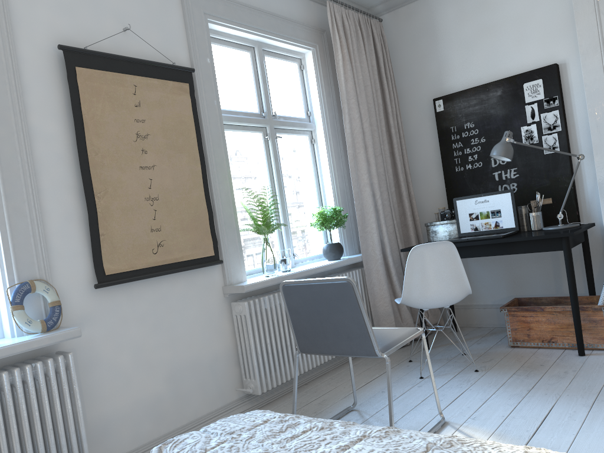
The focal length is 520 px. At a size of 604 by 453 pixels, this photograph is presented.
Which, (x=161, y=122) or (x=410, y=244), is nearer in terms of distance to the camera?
(x=161, y=122)

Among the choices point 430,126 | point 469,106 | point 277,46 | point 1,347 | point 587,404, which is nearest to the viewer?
point 1,347

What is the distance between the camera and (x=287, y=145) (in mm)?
3845

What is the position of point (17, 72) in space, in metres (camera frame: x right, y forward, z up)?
(-1.23, 2.26, 0.71)

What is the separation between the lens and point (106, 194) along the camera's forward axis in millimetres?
2502

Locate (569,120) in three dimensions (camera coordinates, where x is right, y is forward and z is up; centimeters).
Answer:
(191, 374, 83)

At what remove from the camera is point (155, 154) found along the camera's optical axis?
2745mm

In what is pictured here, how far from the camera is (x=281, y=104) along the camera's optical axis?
12.6ft

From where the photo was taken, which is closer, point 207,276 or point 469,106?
point 207,276

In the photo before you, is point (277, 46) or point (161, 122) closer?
point (161, 122)

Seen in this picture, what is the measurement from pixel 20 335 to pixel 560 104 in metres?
3.63

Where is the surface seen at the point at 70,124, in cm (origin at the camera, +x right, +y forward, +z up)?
(-108, 245, 52)

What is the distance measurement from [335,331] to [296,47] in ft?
7.88

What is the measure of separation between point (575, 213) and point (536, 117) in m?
0.75

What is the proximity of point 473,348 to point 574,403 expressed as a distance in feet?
3.95

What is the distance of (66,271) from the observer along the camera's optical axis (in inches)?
93.0

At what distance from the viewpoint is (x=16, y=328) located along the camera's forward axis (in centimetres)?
216

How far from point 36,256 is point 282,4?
2.53 m

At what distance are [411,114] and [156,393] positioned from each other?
3.10 metres

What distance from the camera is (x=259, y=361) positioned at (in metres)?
3.03

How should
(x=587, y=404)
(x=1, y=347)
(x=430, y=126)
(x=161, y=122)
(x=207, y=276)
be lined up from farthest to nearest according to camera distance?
(x=430, y=126) > (x=207, y=276) > (x=161, y=122) > (x=587, y=404) > (x=1, y=347)

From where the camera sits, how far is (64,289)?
234cm

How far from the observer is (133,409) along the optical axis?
254 cm
